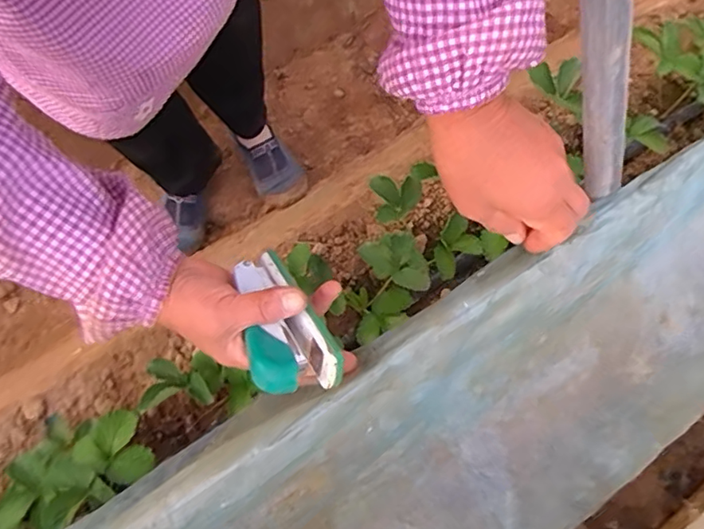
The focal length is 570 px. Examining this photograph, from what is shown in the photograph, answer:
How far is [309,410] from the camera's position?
0.400 metres

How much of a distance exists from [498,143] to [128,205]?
0.248 meters

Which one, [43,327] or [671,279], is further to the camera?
[43,327]

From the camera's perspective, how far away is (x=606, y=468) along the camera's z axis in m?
0.555

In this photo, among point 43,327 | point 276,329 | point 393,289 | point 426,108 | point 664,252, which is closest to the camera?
point 426,108

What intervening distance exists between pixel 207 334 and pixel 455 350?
0.180 meters

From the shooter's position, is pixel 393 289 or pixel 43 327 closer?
pixel 393 289

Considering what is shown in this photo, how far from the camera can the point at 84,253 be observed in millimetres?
379

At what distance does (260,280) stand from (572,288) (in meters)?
0.243

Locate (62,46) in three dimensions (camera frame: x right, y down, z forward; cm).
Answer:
(-28.0, -21.1, 55.5)

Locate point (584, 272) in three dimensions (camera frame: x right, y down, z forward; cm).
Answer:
(17.5, 0.6, 43.1)

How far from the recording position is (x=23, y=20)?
517 millimetres

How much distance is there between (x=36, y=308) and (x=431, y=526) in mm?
858

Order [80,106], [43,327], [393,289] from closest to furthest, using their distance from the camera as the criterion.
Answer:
[80,106]
[393,289]
[43,327]

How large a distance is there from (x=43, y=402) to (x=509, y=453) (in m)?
0.580

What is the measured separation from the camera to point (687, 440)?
2.409 feet

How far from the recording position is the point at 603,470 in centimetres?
55.6

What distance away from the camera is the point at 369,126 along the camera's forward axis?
1126 millimetres

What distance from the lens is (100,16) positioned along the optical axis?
1.868ft

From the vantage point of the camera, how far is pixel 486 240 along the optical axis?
733 mm

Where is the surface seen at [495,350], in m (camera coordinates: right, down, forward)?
(0.125, 0.075, 0.498)

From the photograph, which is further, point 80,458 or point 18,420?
point 18,420

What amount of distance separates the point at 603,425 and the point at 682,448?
0.255m
